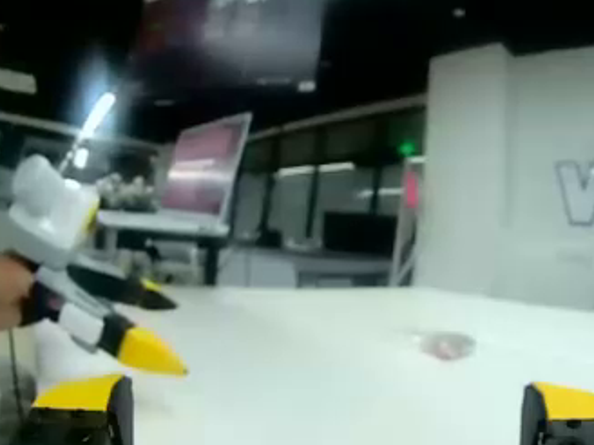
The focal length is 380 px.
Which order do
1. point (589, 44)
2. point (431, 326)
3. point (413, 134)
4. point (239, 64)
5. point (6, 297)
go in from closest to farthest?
point (6, 297), point (431, 326), point (239, 64), point (589, 44), point (413, 134)

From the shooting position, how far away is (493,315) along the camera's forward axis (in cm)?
75.1

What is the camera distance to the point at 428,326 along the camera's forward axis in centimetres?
63.9

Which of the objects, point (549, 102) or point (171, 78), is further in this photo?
point (549, 102)

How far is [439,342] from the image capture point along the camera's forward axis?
1.604 ft

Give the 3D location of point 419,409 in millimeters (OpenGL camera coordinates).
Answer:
(107, -169, -303)

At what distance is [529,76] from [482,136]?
627 millimetres

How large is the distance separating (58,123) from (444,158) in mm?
4397

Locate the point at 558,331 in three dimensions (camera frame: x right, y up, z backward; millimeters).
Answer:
(489, -213, -582)

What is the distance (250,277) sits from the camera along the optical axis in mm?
2637

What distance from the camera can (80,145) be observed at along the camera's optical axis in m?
4.180

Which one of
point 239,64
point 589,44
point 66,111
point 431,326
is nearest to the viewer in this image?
point 431,326

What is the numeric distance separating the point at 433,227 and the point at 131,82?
2.453 m

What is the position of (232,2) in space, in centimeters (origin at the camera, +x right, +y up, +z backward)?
(-16.1, 52.9, -81.0)

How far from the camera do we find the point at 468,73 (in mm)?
2735

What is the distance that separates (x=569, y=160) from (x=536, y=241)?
620mm

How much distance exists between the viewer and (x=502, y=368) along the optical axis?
0.408 metres

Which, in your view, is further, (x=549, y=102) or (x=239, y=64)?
(x=549, y=102)

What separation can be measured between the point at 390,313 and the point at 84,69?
4308 mm

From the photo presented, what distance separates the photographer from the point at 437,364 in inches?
16.96

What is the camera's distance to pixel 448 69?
2.861 m

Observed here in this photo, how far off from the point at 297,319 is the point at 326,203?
3.539 meters

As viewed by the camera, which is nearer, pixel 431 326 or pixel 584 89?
pixel 431 326
